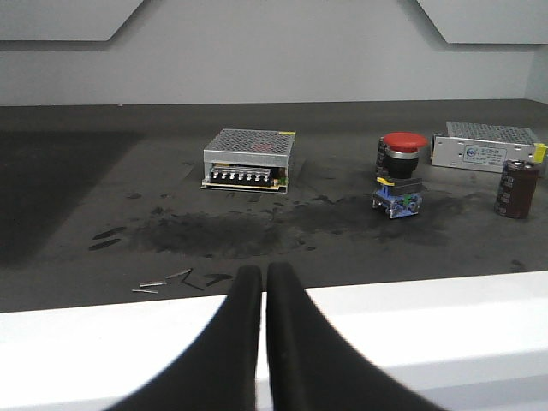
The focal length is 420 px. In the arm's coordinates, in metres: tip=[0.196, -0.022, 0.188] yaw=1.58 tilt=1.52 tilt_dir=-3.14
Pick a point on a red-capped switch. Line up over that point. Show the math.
Red-capped switch: pixel (400, 174)
Going straight down, the gripper lands: below the picture
Offset right in the picture ≈ 0.136 m
Offset up in the picture ≈ 0.269 m
Picture right, in the arm's axes = (cos(yaw), sin(yaw)) = (cos(1.58), sin(1.58)) = (-0.009, 1.000)
Picture up, in the arm's axes = (-sin(yaw), cos(yaw)) = (-1.000, -0.009)
Move = offset right × picture right + offset up × picture up = 0.136 × (-0.009, 1.000) + 0.269 × (-1.000, -0.009) = (-0.270, 0.134) m
Target = tip + move = (0.196, -0.022) + (-0.270, 0.134) = (-0.074, 0.112) m
Length of the move = √((-0.270)² + 0.134²) = 0.301 m
Lined up before moving (within 0.02 m)? 0.301 ≥ 0.02, so no
